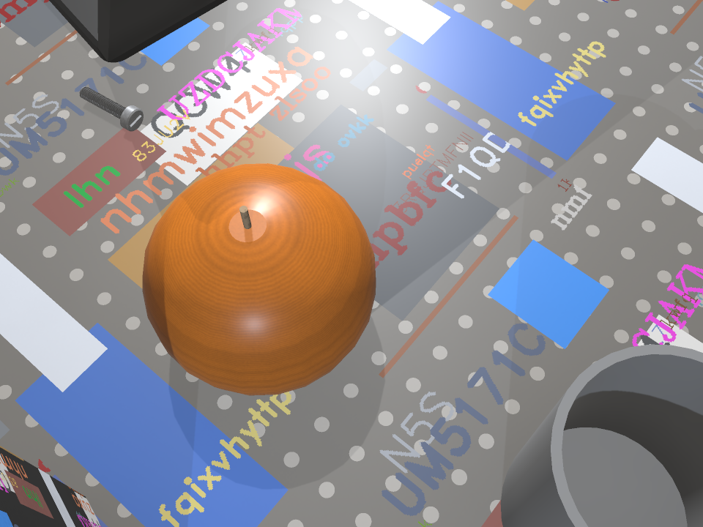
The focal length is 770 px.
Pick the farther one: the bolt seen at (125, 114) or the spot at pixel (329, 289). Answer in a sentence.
Of the bolt seen at (125, 114) and the spot at pixel (329, 289), the one sitting further away is the bolt seen at (125, 114).
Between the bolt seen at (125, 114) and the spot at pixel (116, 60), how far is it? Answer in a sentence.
From the spot at pixel (116, 60) to the bolt seen at (125, 114) it is 42 millimeters.
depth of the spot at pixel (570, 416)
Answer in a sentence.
The depth at the spot at pixel (570, 416) is 268 millimeters.
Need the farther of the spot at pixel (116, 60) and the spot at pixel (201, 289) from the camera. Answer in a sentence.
Measured from the camera, the farther of the spot at pixel (116, 60) and the spot at pixel (201, 289) is the spot at pixel (116, 60).
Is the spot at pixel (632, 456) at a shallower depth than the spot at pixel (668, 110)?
Yes
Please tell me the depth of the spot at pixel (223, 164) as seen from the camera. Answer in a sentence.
The depth at the spot at pixel (223, 164) is 349 millimeters.
